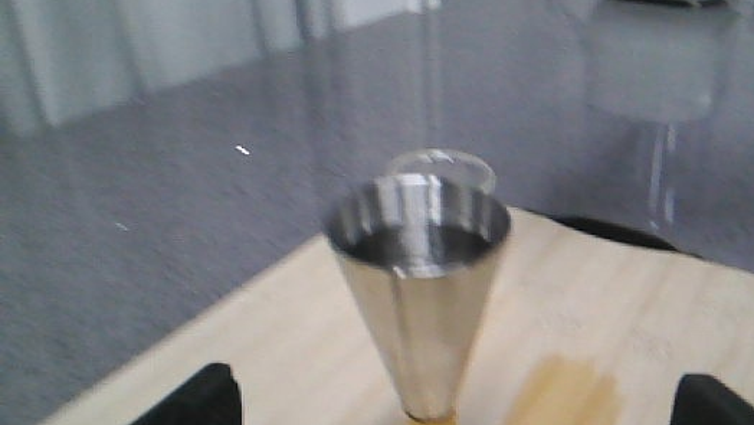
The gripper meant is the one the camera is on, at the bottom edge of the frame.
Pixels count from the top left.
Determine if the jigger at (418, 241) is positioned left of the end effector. yes
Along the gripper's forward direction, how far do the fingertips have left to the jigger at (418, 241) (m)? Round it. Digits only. 0.08
